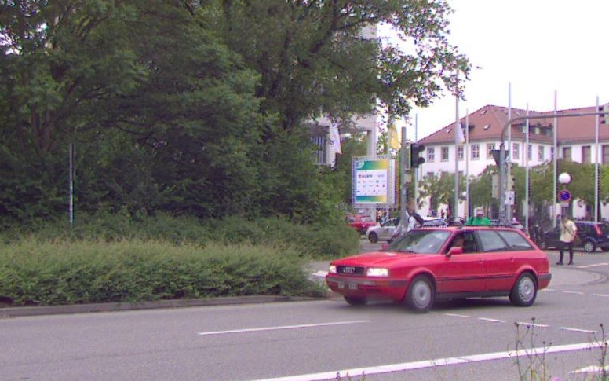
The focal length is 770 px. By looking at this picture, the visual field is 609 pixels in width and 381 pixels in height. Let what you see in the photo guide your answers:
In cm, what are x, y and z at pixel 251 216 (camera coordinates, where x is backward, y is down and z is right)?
(-2348, 76, -166)

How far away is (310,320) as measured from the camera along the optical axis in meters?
11.2

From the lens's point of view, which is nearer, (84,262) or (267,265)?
(84,262)

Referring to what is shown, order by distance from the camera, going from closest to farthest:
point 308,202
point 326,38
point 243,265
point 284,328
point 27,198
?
point 284,328 < point 243,265 < point 27,198 < point 308,202 < point 326,38

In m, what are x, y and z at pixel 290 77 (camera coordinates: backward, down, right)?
(-34.45, -4.79, -0.70)

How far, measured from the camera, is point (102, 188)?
68.0 feet

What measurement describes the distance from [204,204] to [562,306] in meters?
12.0

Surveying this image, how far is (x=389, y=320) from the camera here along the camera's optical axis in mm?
11267

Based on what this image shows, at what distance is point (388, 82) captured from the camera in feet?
110

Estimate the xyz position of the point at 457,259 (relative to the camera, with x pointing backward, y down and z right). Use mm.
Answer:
(-13786, 1141, 2549)

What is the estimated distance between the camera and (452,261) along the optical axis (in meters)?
13.7

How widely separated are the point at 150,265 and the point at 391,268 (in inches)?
163

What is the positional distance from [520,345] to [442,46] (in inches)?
954

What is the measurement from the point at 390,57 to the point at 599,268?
12227mm

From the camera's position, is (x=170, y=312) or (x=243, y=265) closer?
(x=170, y=312)

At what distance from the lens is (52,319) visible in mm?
10431

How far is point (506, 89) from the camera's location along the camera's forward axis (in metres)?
53.3

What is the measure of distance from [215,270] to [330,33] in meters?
21.2

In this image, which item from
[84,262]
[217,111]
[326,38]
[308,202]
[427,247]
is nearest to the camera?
[84,262]

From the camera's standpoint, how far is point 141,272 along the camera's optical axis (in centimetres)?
1317

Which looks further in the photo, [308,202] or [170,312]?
[308,202]

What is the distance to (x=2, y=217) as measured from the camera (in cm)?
1931

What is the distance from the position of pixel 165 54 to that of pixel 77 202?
666cm
